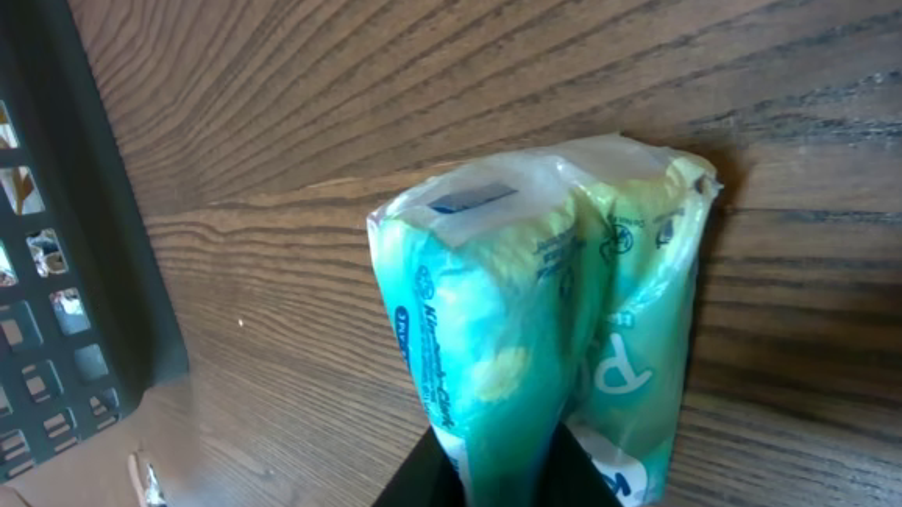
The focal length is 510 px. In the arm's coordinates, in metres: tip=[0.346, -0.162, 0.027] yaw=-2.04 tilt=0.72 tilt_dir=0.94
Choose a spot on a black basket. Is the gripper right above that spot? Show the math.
Black basket: pixel (91, 345)
Where the gripper would land: (586, 380)
Gap right in the picture ≈ -0.310 m
Gap up in the picture ≈ -0.085 m, after correcting for the viewing angle (in raw pixels, the point is above the landing spot)
Picture right, in the arm's axes = (cos(yaw), sin(yaw)) = (cos(-2.04), sin(-2.04)) = (-0.452, -0.892)
Picture up, in the arm's axes = (-sin(yaw), cos(yaw)) = (0.892, -0.452)
Move = gap right × picture right + gap up × picture up = -0.310 × (-0.452, -0.892) + (-0.085) × (0.892, -0.452) = (0.064, 0.315) m
New position = tip + move = (0.346, -0.162) + (0.064, 0.315) = (0.410, 0.153) m
Length of the move = √(0.064² + 0.315²) = 0.321 m
Lined up (within 0.02 m)? 0.321 ≥ 0.02, so no
